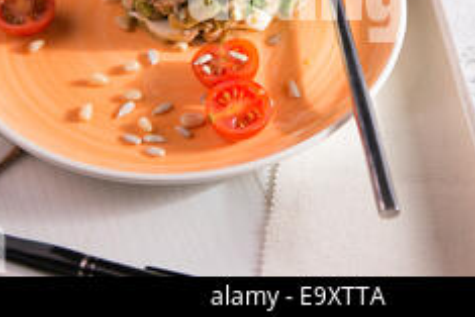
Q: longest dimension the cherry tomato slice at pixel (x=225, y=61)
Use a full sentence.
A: Measured along its longest side, the cherry tomato slice at pixel (x=225, y=61) is about 30 millimetres.
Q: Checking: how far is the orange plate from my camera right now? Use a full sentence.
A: Along the camera's viewing axis, the orange plate is 671 millimetres out.
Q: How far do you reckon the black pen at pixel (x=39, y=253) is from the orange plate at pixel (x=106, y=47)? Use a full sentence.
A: The Euclidean distance from the black pen at pixel (x=39, y=253) to the orange plate at pixel (x=106, y=47) measures 114 millimetres.
